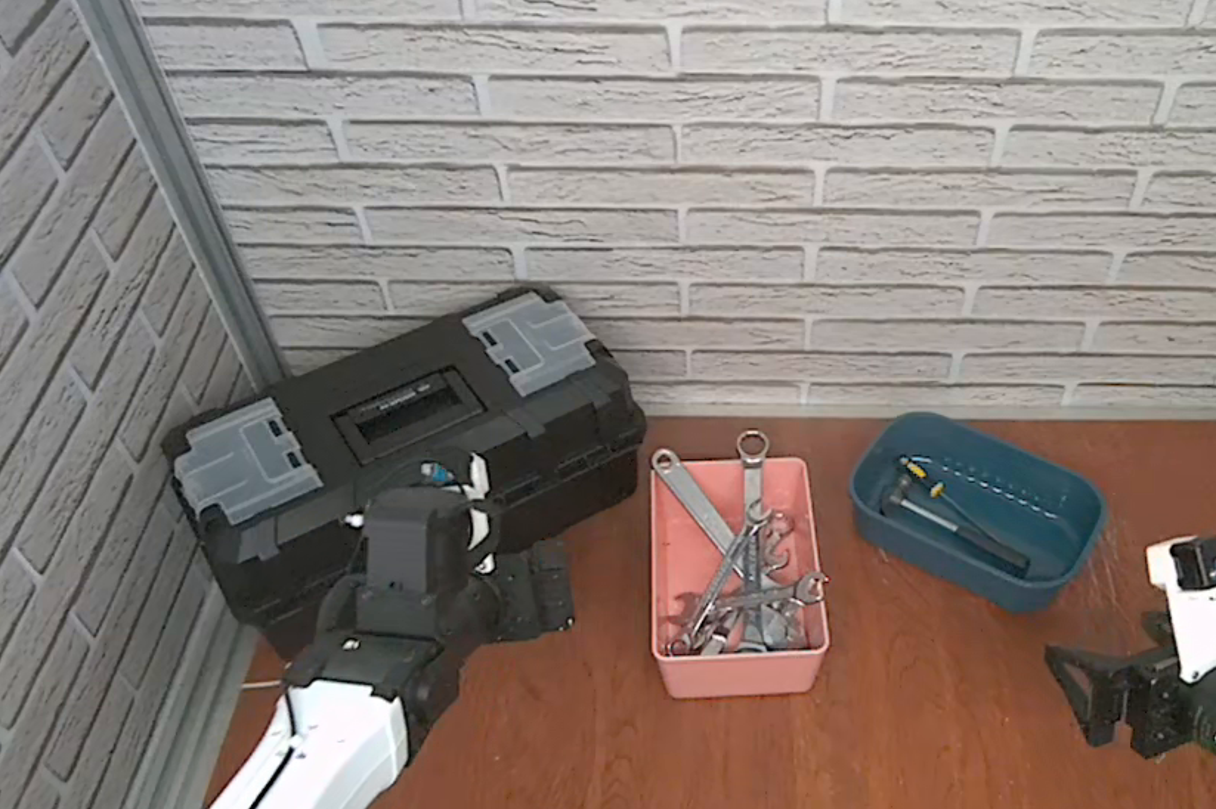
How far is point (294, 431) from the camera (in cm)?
96.4
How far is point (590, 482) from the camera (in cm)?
104.0
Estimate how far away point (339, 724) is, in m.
0.559
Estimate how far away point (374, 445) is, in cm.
95.8
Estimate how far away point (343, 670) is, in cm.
59.8
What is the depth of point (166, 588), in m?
1.023
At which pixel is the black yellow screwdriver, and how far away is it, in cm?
(910, 462), 115.7 cm
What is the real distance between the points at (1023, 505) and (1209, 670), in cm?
45.6
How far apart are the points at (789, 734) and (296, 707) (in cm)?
50.5
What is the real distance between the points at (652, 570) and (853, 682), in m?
0.222
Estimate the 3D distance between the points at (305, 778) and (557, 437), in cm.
51.9
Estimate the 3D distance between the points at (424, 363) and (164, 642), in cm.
36.6
